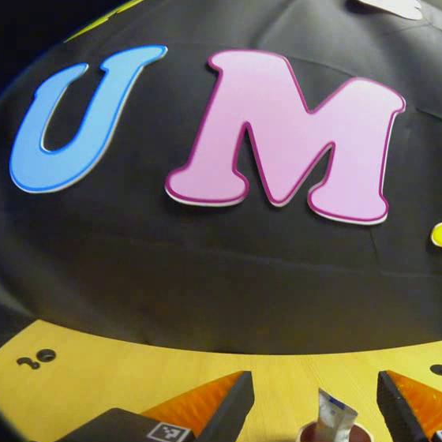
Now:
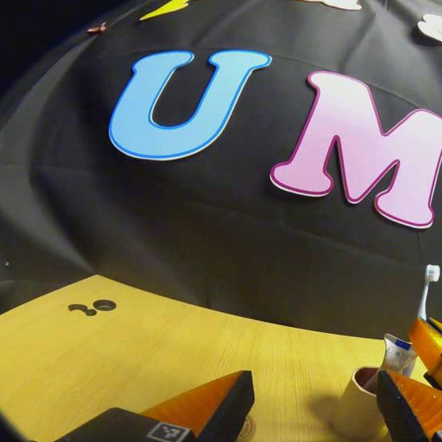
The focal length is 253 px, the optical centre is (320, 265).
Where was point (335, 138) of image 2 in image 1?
[245, 125]
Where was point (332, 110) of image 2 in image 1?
[239, 92]
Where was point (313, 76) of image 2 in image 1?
[216, 58]
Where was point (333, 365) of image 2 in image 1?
[290, 402]
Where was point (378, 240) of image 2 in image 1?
[320, 246]
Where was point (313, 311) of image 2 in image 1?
[259, 337]
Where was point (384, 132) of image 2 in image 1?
[311, 109]
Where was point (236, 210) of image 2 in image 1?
[140, 235]
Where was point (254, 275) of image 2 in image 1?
[181, 307]
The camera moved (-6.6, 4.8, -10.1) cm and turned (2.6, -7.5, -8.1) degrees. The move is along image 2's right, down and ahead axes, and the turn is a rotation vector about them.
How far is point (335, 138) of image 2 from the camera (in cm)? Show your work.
In image 1: (245, 125)
Lens distortion: too large to triangulate
Estimated depth ≈ 43.7 cm
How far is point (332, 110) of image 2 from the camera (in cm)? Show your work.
In image 1: (239, 92)
Lens distortion: too large to triangulate
Estimated depth ≈ 41.5 cm
